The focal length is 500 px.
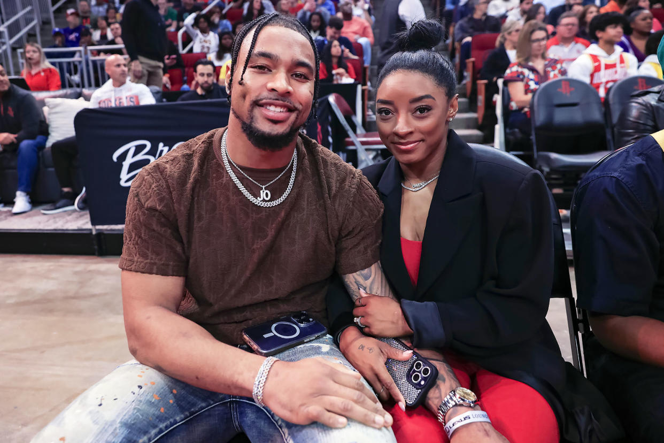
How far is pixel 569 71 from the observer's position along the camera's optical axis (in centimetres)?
497

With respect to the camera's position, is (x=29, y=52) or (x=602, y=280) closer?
(x=602, y=280)

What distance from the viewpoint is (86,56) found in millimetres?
8867

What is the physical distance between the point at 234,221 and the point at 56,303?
273 cm

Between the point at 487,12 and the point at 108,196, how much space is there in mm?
6999

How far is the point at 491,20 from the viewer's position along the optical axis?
25.8 feet

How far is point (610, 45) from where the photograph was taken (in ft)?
16.5

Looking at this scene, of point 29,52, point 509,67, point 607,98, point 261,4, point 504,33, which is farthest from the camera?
point 261,4

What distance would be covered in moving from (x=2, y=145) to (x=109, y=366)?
4.02 meters

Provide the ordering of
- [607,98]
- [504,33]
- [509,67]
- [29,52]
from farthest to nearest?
[29,52], [504,33], [509,67], [607,98]

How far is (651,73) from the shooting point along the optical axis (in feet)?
16.2

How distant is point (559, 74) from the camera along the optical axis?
201 inches

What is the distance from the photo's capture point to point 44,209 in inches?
203

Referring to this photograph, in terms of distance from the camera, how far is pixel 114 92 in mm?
5414

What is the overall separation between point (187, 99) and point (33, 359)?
12.2ft

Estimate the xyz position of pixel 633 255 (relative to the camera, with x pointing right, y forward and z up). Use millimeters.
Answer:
(775, 1291, -87)

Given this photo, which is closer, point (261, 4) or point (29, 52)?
point (29, 52)

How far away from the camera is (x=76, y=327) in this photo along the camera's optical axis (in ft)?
10.2

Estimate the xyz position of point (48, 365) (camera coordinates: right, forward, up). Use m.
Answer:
(-1.52, 2.69, -0.77)

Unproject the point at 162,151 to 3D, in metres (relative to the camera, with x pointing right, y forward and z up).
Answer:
(-1.29, 3.81, 0.53)

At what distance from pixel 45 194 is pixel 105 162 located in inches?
90.0

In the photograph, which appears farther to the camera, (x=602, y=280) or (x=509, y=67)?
(x=509, y=67)

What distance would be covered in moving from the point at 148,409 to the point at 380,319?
0.60 metres
